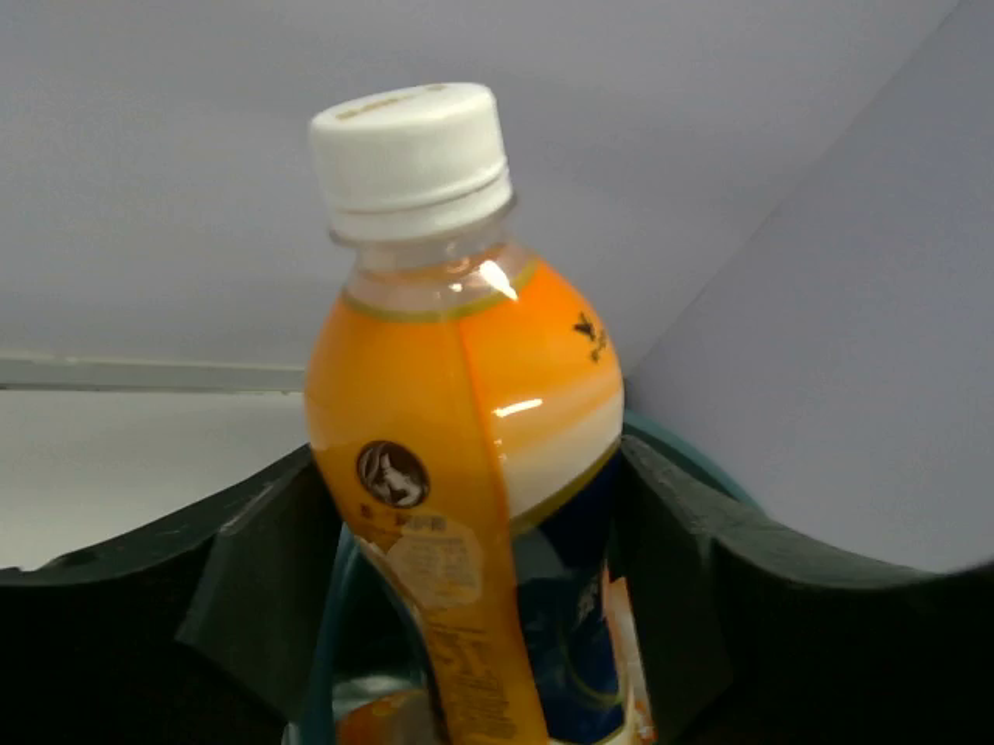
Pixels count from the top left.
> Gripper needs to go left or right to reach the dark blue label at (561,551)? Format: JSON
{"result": "right"}
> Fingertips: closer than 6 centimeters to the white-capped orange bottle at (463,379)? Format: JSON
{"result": true}
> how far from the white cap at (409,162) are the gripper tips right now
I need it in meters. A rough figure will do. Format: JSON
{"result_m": 0.07}
